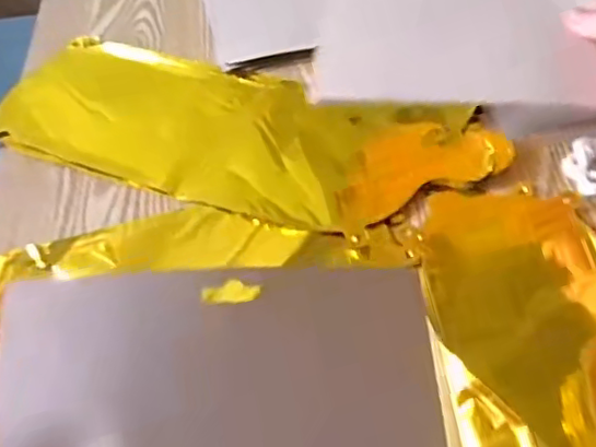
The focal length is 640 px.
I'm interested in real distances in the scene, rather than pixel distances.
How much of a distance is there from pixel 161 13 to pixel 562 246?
444mm

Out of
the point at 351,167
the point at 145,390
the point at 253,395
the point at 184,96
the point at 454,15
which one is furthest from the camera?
the point at 184,96

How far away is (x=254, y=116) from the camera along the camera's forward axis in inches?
21.18

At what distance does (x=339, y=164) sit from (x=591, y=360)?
22.4cm

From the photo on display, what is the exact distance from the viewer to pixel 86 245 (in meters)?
0.488

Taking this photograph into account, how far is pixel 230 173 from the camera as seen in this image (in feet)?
1.668

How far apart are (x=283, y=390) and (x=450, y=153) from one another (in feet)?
0.688

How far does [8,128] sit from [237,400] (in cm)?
34.1

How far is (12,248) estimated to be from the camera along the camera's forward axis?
1.652 feet

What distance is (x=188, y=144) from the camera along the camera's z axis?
0.532 metres

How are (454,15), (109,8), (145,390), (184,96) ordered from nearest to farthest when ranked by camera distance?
(145,390) → (454,15) → (184,96) → (109,8)

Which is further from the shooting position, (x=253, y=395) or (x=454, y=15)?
(x=454, y=15)

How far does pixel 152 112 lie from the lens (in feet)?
1.832

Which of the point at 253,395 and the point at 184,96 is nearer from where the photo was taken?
the point at 253,395

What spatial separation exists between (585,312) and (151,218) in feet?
1.025

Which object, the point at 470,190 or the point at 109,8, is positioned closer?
the point at 470,190

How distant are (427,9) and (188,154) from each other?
0.220 meters

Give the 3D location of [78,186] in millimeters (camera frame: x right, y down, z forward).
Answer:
(-167, -32, 528)

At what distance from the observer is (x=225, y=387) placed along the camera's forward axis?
0.368 metres

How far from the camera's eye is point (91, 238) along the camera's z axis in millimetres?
494

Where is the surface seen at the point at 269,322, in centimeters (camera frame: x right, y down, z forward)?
(-1.5, 5.7, 39.0)

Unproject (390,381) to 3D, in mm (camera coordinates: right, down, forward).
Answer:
(60, 98, 410)

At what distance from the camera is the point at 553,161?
1.526 feet
